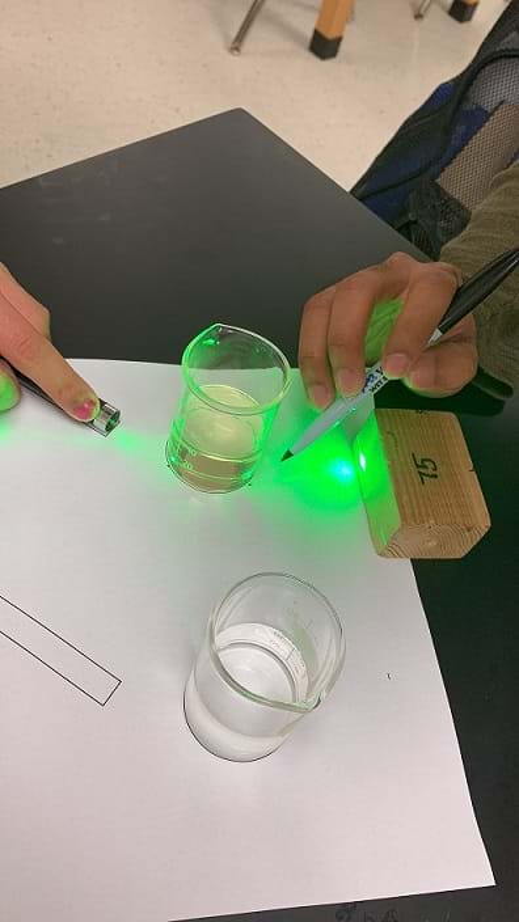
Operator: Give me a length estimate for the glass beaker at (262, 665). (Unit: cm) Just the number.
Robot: 7.2
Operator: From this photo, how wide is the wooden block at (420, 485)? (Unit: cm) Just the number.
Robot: 4.8
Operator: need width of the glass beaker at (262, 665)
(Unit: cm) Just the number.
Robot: 5.0
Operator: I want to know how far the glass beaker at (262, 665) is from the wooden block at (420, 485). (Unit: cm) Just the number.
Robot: 10.8
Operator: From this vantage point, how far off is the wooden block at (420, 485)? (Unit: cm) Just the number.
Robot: 50.8
